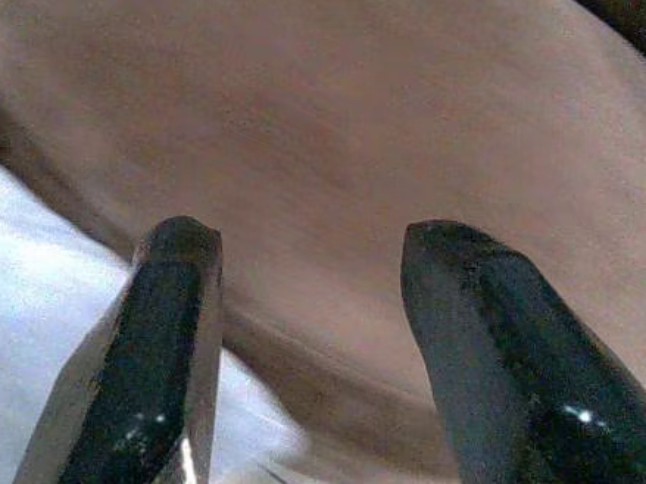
How far are the spot at 111,219 and the spot at 424,159 from each other? (Unit: millimetres) Number only.
198
Range to the spot at 103,16? (Unit: millimetres) Number only.
384
Measure how far the spot at 103,16 and the spot at 559,197 are from each other. (Unit: millimetres) Number only.
325
